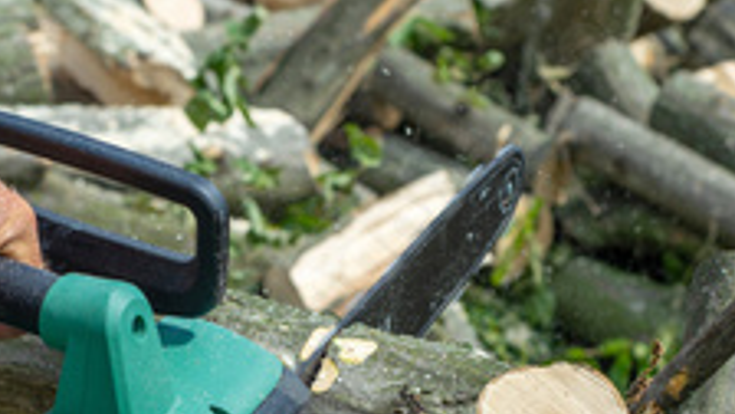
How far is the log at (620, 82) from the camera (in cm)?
508.2
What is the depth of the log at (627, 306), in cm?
477.0
